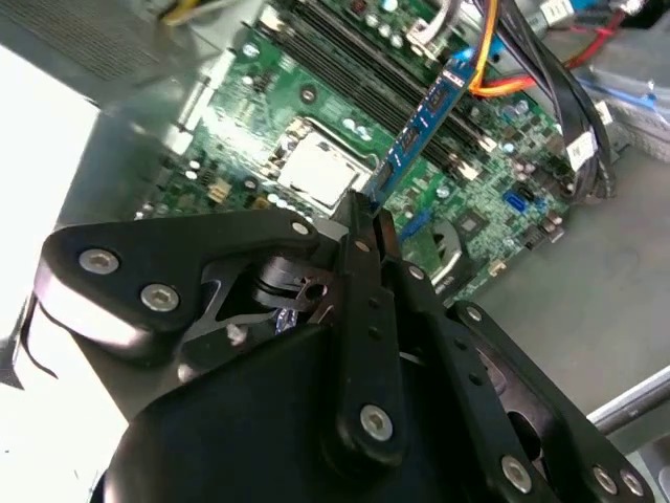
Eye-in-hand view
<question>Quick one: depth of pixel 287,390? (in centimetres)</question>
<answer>7 cm.</answer>
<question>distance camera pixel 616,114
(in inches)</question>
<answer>9 in.</answer>
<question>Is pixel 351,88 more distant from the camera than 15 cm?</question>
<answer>Yes.</answer>
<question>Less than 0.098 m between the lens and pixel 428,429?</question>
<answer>Yes.</answer>
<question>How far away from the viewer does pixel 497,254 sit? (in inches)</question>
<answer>12 in.</answer>
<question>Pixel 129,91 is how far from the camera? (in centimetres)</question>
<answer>15 cm.</answer>
